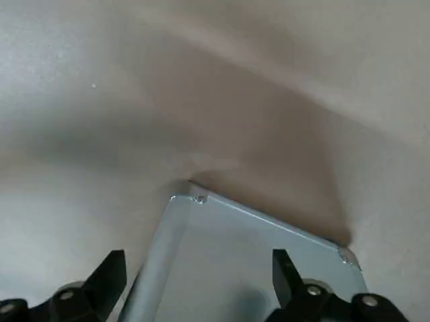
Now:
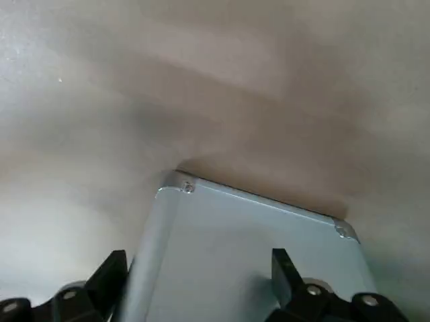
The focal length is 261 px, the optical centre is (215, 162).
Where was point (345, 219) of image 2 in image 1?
[348, 247]
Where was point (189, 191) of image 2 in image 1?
[201, 201]
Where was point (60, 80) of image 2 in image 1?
[93, 86]
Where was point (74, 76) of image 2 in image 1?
[106, 83]
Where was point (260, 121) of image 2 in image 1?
[274, 142]
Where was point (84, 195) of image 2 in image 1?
[94, 197]
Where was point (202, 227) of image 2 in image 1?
[210, 237]
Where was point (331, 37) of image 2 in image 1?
[347, 71]
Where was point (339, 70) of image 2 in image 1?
[352, 101]
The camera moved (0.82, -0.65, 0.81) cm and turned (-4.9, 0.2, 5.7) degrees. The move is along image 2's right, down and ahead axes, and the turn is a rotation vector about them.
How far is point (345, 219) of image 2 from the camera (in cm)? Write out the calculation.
Same point in image 1: (348, 247)
Lens distortion: small
Without the rotation = (348, 247) rotated by (4.9, -0.2, -5.7) degrees = (351, 210)
Parallax in y = 210 − 219 = -9 px, too small to triangulate
Estimated depth ≈ 21.6 cm
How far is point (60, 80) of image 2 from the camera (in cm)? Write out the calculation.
Same point in image 1: (93, 86)
Lens distortion: small
Without the rotation = (93, 86) rotated by (4.9, -0.2, -5.7) degrees = (80, 74)
Parallax in x = 80 − 60 = 20 px
Pixels from centre = 80 − 215 = -135 px
Depth = (focal length × move right − pixels from centre × move ahead) ÷ parallax = (261 × 0.82 − (-135) × 0.81) ÷ 20 = (214.02 − (-109.35)) ÷ 20 = 323.37 ÷ 20 = 16.2 cm
